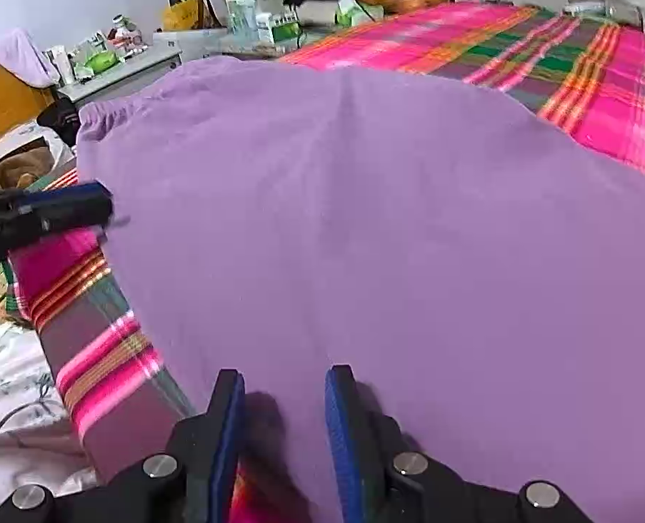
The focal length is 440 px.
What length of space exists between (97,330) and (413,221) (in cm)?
14.5

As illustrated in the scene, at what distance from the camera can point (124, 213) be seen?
0.23 metres

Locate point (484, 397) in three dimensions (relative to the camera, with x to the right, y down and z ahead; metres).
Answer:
(0.050, 0.041, 0.124)

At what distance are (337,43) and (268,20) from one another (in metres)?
0.69

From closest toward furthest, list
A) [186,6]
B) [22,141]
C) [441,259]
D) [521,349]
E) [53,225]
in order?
[521,349]
[441,259]
[53,225]
[22,141]
[186,6]

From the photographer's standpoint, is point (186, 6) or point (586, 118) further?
point (186, 6)

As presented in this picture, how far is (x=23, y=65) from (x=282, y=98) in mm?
1426

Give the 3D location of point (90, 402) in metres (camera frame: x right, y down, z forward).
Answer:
(-0.087, 0.053, 0.143)

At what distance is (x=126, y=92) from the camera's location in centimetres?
123.2

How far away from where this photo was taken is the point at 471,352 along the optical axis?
0.14 meters

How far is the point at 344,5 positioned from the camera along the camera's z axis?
3.436ft

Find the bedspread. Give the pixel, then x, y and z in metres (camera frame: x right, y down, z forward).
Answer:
(105, 358), at (-0.087, 0.040, 0.159)

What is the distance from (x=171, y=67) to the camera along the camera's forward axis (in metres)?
1.30

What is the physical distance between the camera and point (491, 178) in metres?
0.19

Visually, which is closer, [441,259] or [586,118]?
[441,259]

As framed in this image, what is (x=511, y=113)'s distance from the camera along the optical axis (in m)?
0.21

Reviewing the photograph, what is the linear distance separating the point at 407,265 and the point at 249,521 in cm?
10.9

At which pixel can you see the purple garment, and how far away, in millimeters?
(433,265), 166 millimeters

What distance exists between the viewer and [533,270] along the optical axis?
0.15 m
